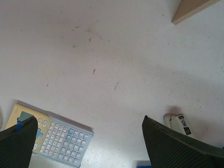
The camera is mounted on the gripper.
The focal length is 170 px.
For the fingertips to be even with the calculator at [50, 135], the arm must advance 74mm.
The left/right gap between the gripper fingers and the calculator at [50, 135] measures 76mm to the left.
